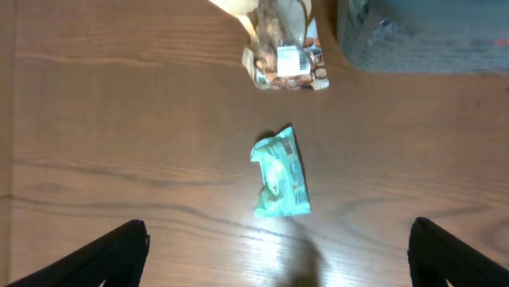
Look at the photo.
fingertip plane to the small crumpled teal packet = 23.5 cm
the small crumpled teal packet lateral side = right
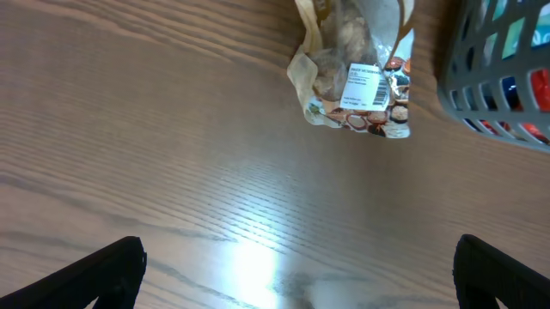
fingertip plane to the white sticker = 18.3 cm
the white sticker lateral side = right
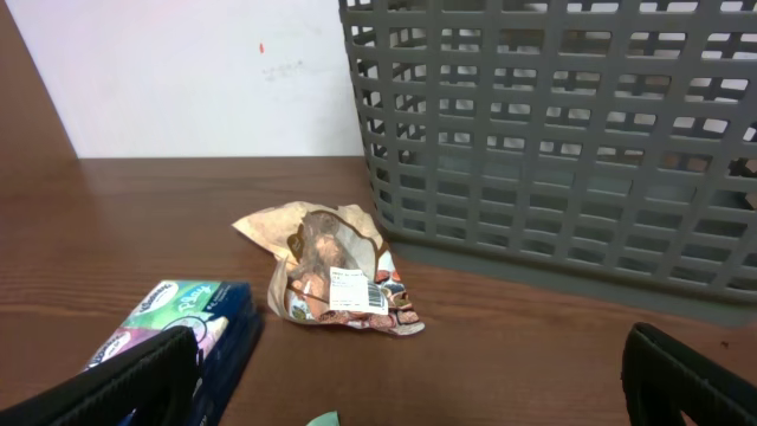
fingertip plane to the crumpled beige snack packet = 19.9 cm
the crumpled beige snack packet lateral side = left
